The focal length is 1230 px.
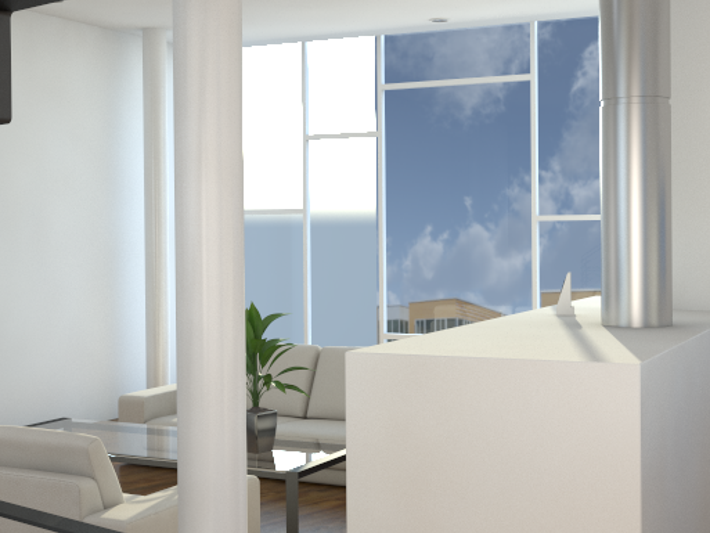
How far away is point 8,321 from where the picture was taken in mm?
6625

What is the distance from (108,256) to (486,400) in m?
4.80

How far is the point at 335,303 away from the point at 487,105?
64.3 inches

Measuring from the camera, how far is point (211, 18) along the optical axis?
253cm

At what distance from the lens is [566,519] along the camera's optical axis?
297 cm

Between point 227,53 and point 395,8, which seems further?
point 395,8

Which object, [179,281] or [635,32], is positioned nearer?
[179,281]

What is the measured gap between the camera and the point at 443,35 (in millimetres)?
7759

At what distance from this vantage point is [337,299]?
812 centimetres

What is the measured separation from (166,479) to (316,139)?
310cm

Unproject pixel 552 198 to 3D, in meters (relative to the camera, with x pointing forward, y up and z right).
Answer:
(7.51, 0.41, 1.19)

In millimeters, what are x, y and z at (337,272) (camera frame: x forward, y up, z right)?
(8116, -36, -121)

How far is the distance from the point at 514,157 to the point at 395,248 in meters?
0.97

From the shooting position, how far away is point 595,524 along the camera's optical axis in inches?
116

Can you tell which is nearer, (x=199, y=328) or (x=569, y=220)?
(x=199, y=328)

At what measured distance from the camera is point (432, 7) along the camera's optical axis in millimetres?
6937

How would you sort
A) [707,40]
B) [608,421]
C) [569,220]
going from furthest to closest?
[569,220], [707,40], [608,421]

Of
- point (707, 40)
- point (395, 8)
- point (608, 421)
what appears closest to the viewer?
point (608, 421)

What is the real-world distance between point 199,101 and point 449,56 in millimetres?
5383

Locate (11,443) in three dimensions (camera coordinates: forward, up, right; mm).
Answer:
(3657, -535, -1036)

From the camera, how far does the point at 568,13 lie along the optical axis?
284 inches

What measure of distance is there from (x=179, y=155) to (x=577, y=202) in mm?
5171

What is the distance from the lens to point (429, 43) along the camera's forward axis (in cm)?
780
